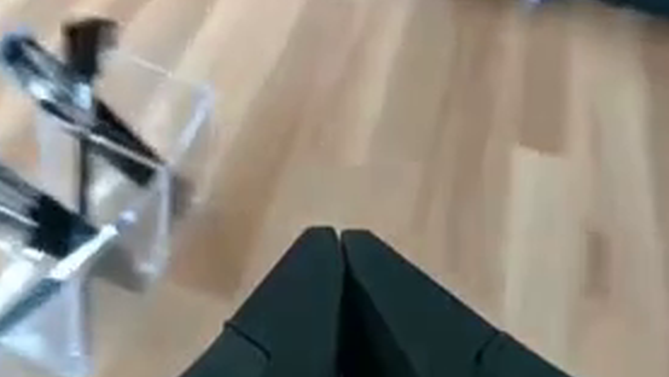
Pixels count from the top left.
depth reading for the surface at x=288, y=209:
44 centimeters
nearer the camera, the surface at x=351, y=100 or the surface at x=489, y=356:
the surface at x=489, y=356
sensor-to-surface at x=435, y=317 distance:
8 centimeters
